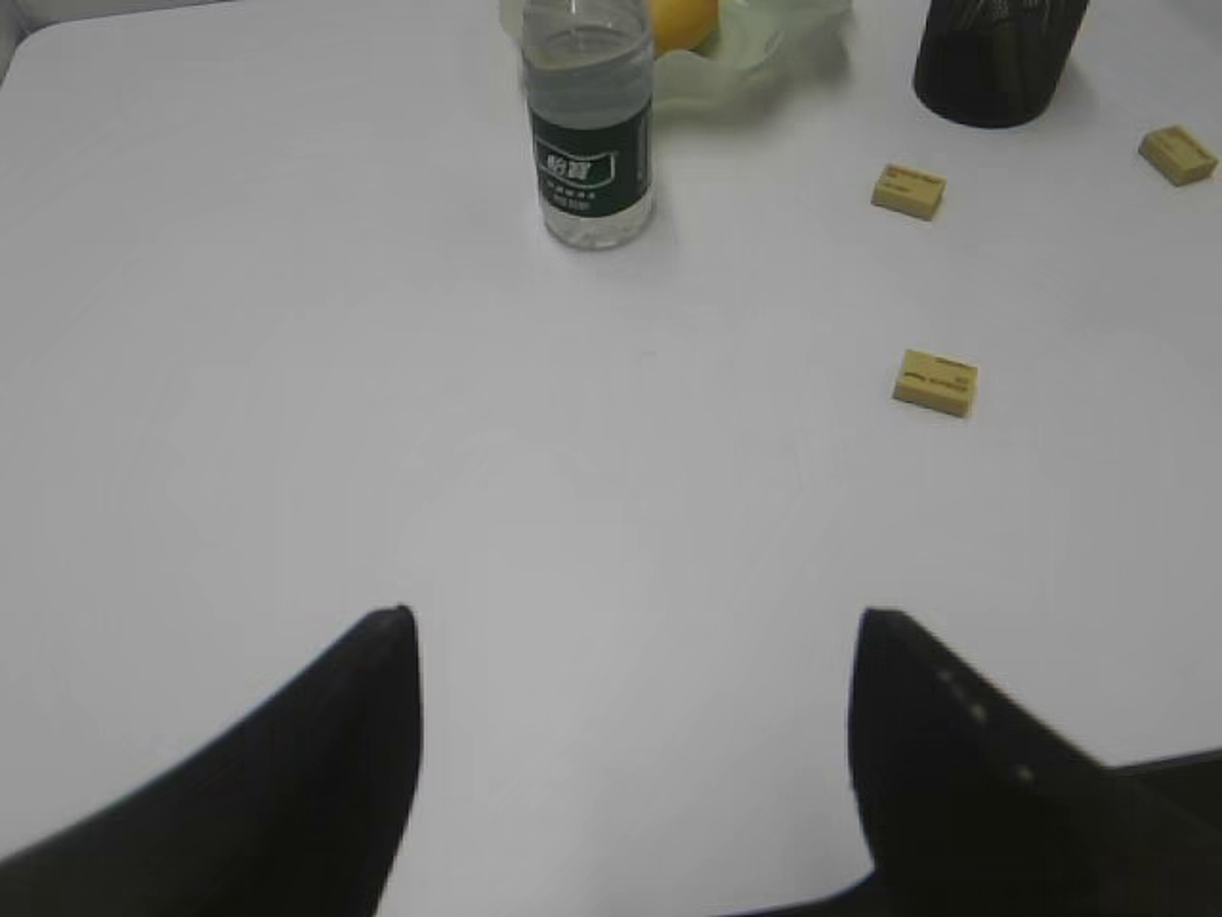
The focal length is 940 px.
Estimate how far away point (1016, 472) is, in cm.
39.4
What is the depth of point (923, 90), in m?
0.54
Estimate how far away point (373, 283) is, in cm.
47.5
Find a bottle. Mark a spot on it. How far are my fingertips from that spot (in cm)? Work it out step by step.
Where the fingertips would meet: pixel (632, 700), depth ≈ 12.0 cm
Bottle: pixel (587, 48), depth ≈ 40.1 cm
Ahead = object depth - fingertip depth = 40.1 - 12.0 = 28.1 cm
Right of the fingertips ≈ -1.3 cm
Down from the fingertips ≈ -19.4 cm
Total distance = √(ahead² + right² + down²) = √(28.1² + (-1.3)² + (-19.4)²) = 34.2 cm
